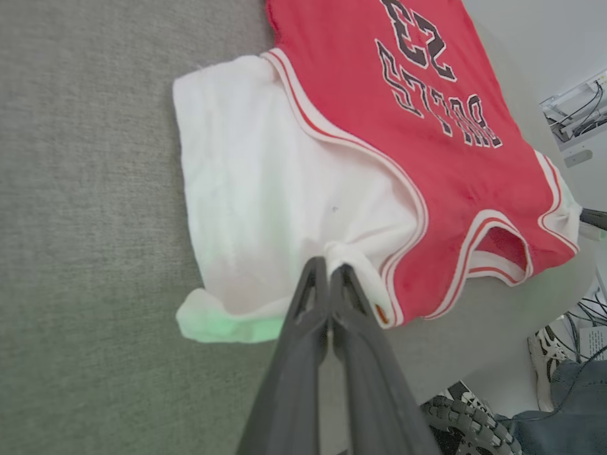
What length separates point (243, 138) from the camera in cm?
14.3

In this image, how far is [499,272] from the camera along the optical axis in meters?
0.266

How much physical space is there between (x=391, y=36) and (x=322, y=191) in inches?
7.35

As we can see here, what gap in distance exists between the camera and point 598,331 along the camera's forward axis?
1025 millimetres

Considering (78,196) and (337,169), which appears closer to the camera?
(78,196)

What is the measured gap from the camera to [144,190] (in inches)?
5.34

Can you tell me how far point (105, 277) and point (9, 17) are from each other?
0.347 ft

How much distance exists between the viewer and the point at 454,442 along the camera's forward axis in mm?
494

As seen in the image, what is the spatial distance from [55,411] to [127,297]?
42mm

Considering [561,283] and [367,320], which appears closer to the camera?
[367,320]

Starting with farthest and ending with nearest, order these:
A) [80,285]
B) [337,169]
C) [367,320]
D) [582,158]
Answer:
[582,158] → [337,169] → [80,285] → [367,320]

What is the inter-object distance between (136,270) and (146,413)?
5.3 centimetres

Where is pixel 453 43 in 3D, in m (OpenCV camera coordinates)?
(0.160, -0.197, 0.329)

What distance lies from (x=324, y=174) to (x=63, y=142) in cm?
10.3

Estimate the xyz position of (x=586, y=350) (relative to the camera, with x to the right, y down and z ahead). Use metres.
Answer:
(0.916, 0.403, 0.976)

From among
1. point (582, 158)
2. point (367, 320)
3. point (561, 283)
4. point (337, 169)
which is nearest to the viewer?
point (367, 320)

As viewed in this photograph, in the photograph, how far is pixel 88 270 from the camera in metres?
0.123

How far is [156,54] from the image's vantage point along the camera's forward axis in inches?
5.83

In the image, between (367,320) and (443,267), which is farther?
(443,267)

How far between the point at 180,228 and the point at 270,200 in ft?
0.128

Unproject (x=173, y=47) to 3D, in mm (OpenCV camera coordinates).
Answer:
(-60, -84, 152)

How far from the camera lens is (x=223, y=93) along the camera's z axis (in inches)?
5.76

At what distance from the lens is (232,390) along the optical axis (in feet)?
0.468
